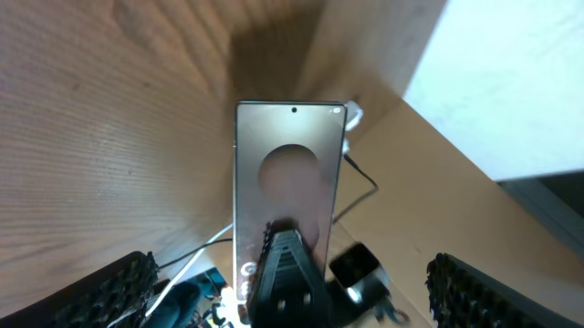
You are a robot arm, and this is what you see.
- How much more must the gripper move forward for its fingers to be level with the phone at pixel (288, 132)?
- 11.2 centimeters.
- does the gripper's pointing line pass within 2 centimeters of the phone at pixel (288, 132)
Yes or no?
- yes
